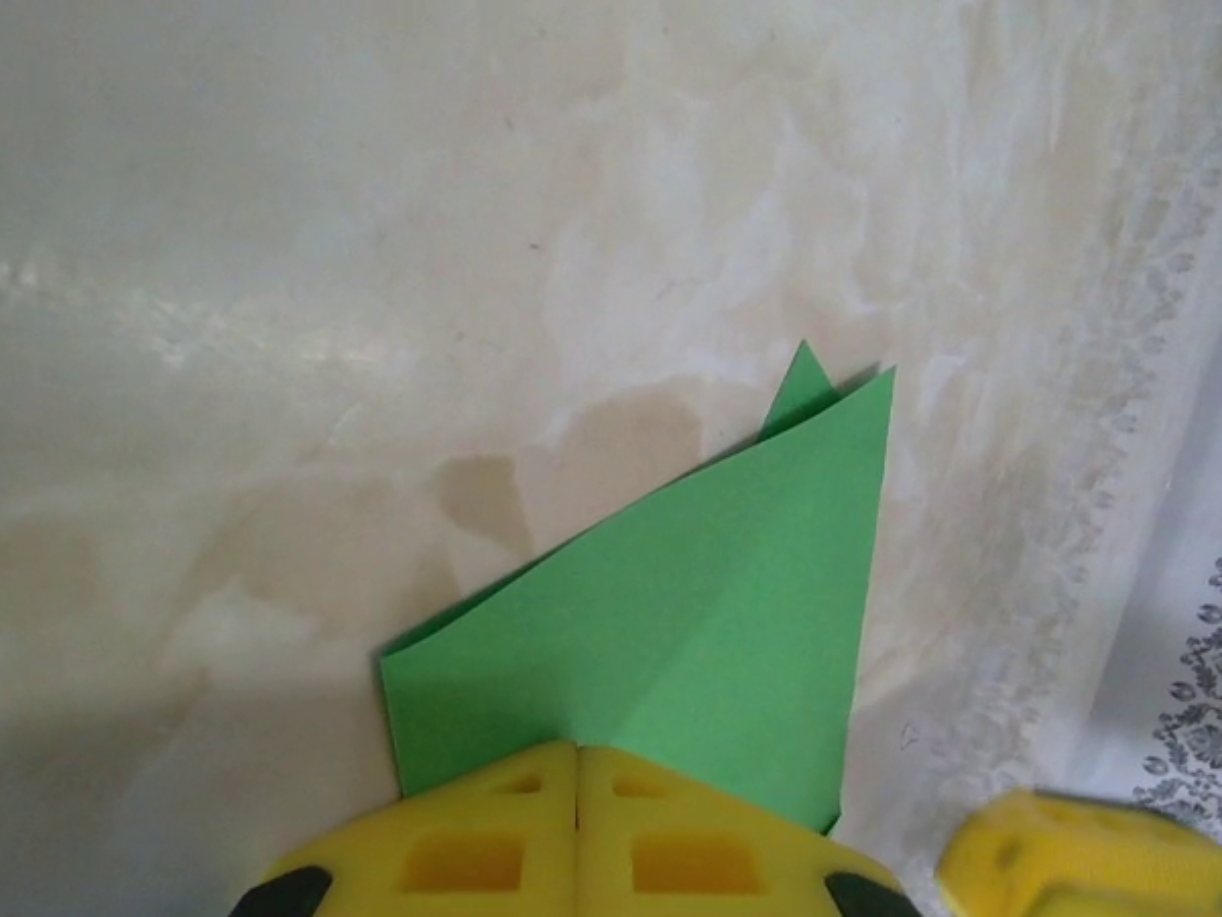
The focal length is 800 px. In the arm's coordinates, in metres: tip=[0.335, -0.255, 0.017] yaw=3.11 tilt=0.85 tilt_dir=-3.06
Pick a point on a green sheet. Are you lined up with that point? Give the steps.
Green sheet: at (686, 635)
Spot straight below the gripper: (563, 778)
Offset right in the image ≈ 0.021 m
Offset up in the image ≈ 0.011 m
Image right, in the arm's axes = (cos(yaw), sin(yaw)) = (cos(3.11), sin(3.11)) = (-1.000, 0.032)
Image up, in the arm's axes = (-sin(yaw), cos(yaw)) = (-0.032, -1.000)
Move = offset right × image right + offset up × image up = 0.021 × (-1.000, 0.032) + 0.011 × (-0.032, -1.000) = (-0.021, -0.010) m
Goal = tip + move = (0.335, -0.255) + (-0.021, -0.010) = (0.314, -0.265) m
Distance to move = √((-0.021)² + (-0.010)²) = 0.023 m
Lined up (within 0.02 m)? 0.023 ≥ 0.02, so no
